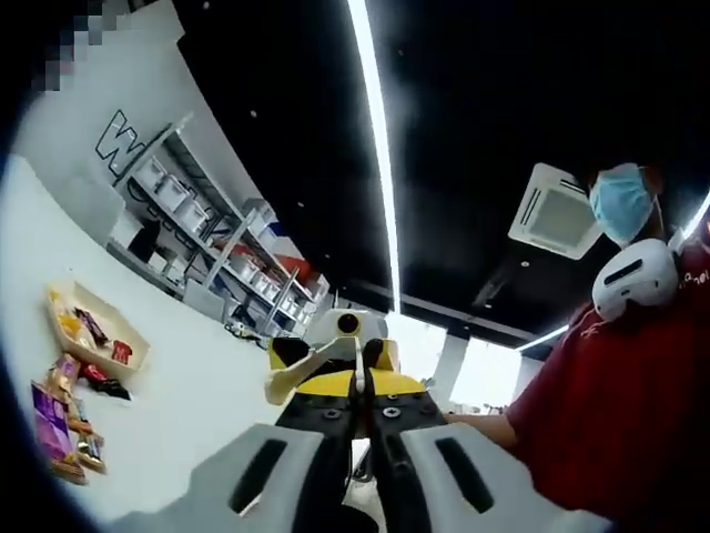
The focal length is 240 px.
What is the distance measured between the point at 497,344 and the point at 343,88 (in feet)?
19.035

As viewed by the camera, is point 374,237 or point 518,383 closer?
point 374,237

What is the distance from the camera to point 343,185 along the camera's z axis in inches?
108.77

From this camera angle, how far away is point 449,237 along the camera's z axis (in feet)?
9.112

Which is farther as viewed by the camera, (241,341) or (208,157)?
(208,157)

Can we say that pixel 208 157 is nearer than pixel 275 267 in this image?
Yes

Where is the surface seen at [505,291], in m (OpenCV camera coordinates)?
(2.350, 0.405, 3.237)

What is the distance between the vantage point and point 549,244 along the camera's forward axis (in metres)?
1.879

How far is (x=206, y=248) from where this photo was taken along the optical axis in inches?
84.86

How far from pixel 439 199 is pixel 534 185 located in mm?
1040

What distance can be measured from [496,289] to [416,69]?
3282mm

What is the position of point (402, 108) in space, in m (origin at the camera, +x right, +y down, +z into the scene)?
(0.353, -1.305, 1.595)

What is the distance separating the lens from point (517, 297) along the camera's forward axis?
3207mm

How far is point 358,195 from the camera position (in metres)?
2.821

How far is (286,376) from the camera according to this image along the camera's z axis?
10.1 centimetres

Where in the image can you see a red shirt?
[621,411]

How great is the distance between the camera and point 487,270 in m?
3.007

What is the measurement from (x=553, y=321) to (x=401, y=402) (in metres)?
4.985

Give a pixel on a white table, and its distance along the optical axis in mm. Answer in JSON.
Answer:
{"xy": [189, 411], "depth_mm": 216}
